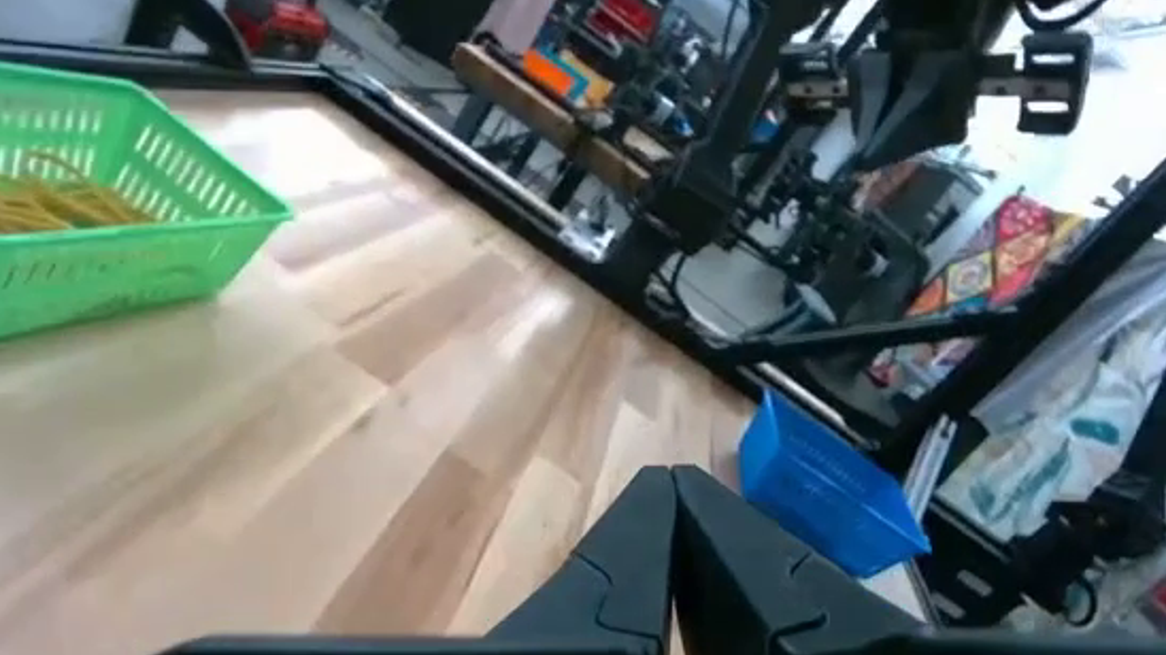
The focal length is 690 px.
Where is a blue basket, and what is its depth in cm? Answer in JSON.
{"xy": [813, 481], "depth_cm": 52.3}
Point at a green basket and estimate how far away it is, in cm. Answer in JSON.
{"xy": [15, 281], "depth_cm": 23.7}
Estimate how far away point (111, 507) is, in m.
0.234
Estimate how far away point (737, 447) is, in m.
0.632
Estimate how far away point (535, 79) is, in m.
1.844
